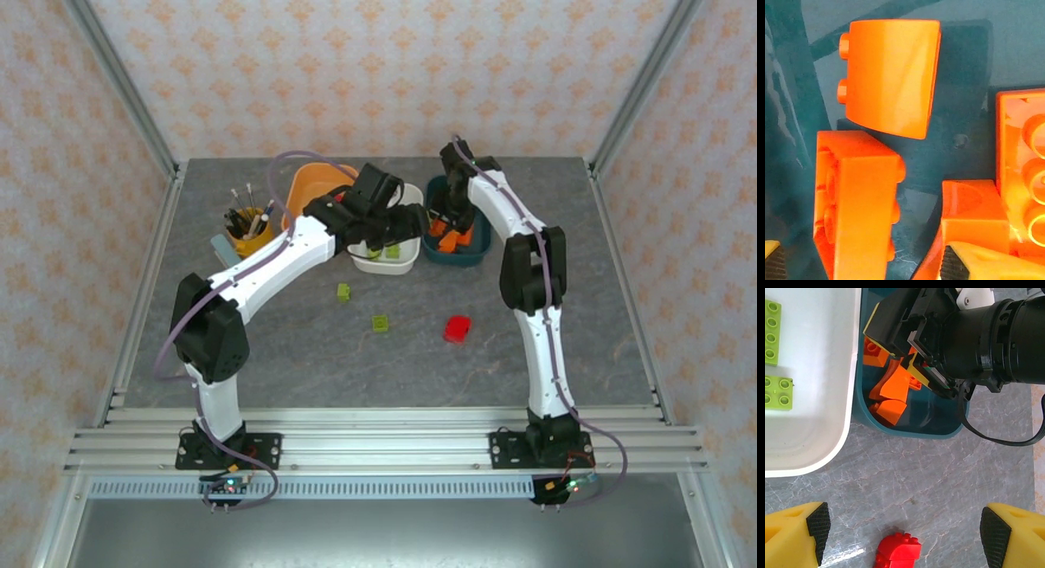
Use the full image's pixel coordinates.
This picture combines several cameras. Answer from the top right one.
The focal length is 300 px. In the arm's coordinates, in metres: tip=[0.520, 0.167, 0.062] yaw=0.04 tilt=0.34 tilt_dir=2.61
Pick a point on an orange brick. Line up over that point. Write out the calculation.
Orange brick: at (856, 210)
Where the gripper would land: (868, 245)
Gap right in the picture ≈ -0.004 m
Gap up in the picture ≈ 0.013 m
Picture right, in the arm's axes = (cos(yaw), sin(yaw)) = (cos(0.04), sin(0.04)) = (0.999, 0.040)
Picture up, in the arm's axes = (-sin(yaw), cos(yaw)) = (-0.040, 0.999)
Move = gap right · picture right + gap up · picture up = -0.004 · (0.999, 0.040) + 0.013 · (-0.040, 0.999) = (-0.005, 0.013) m
Target = tip + move = (0.520, 0.167) + (-0.005, 0.013) = (0.515, 0.180) m
Distance to move = √((-0.005)² + 0.013²) = 0.014 m
Lined up before the move (within 0.02 m)? 0.014 < 0.02, so yes
